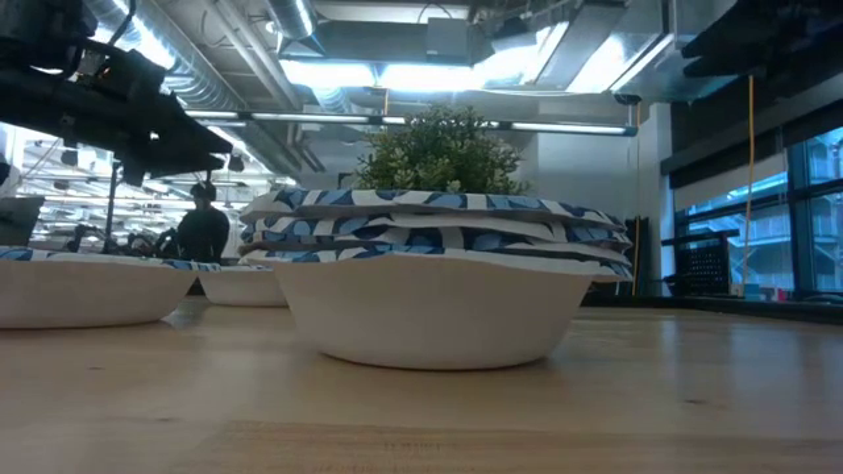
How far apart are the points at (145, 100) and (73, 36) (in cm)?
12.7
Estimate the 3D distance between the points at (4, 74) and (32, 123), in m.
0.044
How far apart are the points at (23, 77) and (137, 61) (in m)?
0.105
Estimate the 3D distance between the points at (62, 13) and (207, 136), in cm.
16.0
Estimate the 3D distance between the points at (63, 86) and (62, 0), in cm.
8.1
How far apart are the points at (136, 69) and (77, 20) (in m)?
0.105
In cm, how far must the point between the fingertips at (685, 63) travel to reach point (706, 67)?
2.6
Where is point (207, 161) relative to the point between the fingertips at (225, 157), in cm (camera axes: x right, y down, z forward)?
-2.5, 0.3, 0.7
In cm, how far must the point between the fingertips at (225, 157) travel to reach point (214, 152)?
3.0
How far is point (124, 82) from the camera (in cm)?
43.8
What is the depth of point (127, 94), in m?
0.376
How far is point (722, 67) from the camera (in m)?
0.466
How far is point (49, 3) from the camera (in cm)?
39.9
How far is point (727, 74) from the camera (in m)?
0.470
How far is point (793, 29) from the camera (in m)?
0.439
